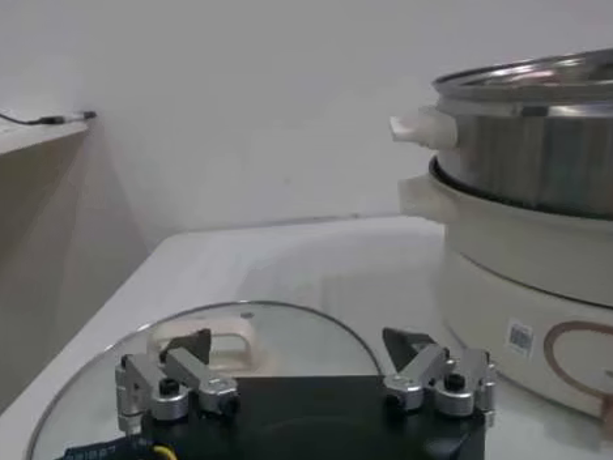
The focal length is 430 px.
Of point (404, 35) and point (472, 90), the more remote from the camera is point (404, 35).
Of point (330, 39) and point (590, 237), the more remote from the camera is point (330, 39).
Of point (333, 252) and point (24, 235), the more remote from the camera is point (24, 235).
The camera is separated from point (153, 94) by 66.8 cm.
